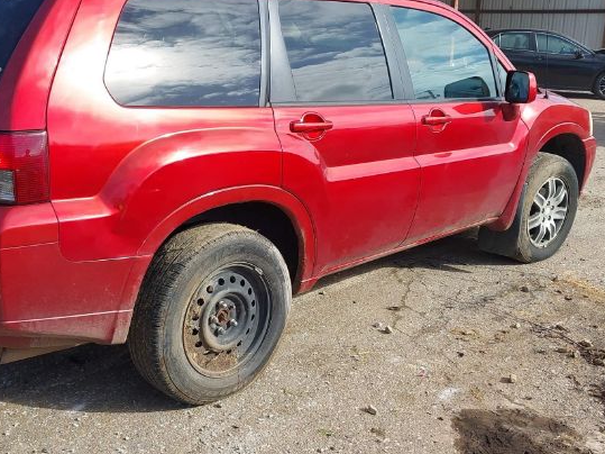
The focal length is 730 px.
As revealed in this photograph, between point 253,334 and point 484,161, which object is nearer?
point 253,334

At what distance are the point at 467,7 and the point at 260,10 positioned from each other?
2469 centimetres

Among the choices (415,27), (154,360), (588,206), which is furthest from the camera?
(588,206)

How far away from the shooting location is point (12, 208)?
257 centimetres

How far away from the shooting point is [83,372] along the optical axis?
11.7 ft

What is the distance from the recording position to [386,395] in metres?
3.54

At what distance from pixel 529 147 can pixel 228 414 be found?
290cm

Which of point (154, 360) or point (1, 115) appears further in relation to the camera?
point (154, 360)

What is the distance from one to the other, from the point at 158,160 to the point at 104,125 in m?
0.26

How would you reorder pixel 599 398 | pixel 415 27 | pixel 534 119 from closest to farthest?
pixel 599 398 < pixel 415 27 < pixel 534 119

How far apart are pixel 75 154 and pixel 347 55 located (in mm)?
1709

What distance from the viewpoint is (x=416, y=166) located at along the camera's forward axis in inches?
164

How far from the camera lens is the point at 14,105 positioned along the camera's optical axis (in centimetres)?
254

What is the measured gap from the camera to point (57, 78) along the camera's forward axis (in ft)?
8.64

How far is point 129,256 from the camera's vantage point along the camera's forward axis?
9.38 feet

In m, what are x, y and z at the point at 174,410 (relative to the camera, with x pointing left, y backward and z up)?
(0.58, -3.28, -0.83)

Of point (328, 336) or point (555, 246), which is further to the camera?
point (555, 246)

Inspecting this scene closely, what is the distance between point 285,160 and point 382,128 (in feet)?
2.52

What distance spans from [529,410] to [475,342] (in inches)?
29.2

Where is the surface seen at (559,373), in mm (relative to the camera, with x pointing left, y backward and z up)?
(-1304, -3870, -746)

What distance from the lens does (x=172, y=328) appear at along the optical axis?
305cm

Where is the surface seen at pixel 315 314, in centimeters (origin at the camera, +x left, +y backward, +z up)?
(-8, -444, -52)

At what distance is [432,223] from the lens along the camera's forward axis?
177 inches
